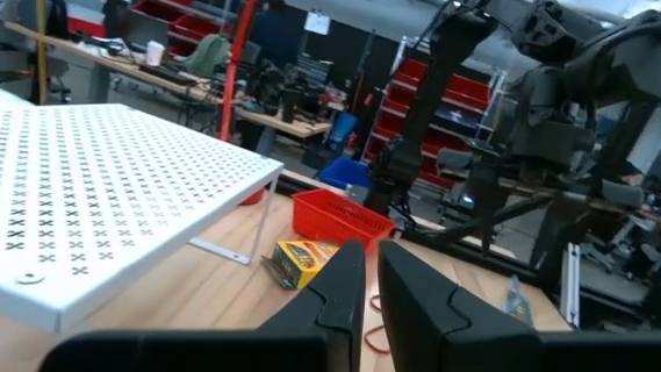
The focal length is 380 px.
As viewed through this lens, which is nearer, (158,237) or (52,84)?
(158,237)

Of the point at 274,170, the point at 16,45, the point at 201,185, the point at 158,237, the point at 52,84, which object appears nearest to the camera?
the point at 158,237

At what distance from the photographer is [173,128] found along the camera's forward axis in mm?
442

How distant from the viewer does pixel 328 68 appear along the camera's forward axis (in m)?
3.592

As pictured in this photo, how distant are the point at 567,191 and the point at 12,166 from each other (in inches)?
17.42

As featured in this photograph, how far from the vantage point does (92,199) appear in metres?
0.231

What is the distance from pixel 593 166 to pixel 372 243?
448mm

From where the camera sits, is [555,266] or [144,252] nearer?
[144,252]

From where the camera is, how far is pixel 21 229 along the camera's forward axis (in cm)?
18.2

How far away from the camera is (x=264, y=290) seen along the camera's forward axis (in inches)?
17.26

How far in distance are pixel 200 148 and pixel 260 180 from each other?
86mm

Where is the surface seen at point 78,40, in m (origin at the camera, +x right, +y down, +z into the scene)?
(-1.466, -0.847, 2.214)

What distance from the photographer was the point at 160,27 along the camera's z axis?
7.941 feet

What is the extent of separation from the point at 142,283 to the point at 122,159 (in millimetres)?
143

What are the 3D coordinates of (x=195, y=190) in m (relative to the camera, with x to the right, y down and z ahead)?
(-0.105, 0.003, 0.296)

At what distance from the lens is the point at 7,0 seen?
2077 mm

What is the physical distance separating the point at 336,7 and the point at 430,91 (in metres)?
3.321

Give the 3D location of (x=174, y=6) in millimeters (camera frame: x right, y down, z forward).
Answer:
(-1381, -1592, 3376)

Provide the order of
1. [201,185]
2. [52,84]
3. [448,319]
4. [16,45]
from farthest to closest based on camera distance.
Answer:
[52,84], [16,45], [201,185], [448,319]

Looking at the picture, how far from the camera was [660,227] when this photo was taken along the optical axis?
351.9cm

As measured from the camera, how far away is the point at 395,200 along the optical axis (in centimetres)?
76.6

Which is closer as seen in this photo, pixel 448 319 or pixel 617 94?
pixel 448 319

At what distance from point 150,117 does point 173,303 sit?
0.723ft
